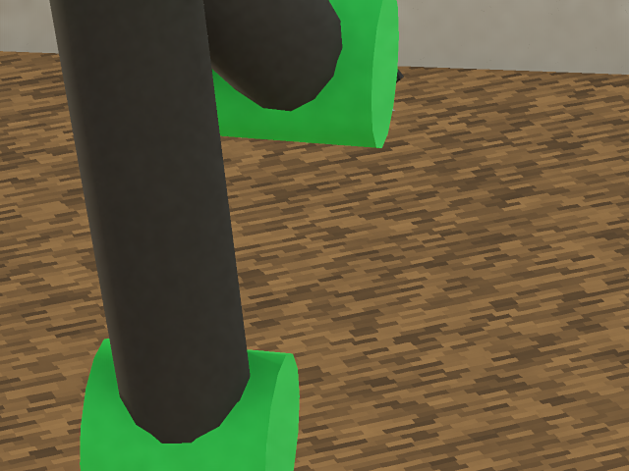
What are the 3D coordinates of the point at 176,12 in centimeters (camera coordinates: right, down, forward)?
(-5.5, -8.9, 110.7)

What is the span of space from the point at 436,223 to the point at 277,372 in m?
2.694

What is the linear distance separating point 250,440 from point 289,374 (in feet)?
0.176

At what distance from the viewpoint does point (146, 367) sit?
1247 millimetres

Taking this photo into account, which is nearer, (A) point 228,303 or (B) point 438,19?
(A) point 228,303

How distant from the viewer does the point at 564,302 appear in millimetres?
3752

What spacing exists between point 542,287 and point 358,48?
247.8 centimetres

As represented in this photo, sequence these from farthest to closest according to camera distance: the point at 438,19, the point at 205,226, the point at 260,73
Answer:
the point at 438,19, the point at 260,73, the point at 205,226

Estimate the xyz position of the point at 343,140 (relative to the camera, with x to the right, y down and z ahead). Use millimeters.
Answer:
(14, -46, 1366)

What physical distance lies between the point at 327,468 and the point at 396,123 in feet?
3.432

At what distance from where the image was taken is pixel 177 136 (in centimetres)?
114.8

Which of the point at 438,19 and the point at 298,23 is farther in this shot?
the point at 438,19

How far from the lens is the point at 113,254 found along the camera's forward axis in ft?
3.943

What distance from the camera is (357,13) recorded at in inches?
52.98

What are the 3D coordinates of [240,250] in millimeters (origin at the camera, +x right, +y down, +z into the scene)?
(-104, 21, 3897)

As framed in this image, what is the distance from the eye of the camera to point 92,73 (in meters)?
1.123

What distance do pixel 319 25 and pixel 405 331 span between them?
94.42 inches

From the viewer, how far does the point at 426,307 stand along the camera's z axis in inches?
147.26

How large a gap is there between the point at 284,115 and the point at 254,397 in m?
0.153

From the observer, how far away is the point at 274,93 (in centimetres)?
131.8

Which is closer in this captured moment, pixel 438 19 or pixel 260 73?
pixel 260 73

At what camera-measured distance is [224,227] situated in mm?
1210

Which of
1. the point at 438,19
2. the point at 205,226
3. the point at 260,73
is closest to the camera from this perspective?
the point at 205,226
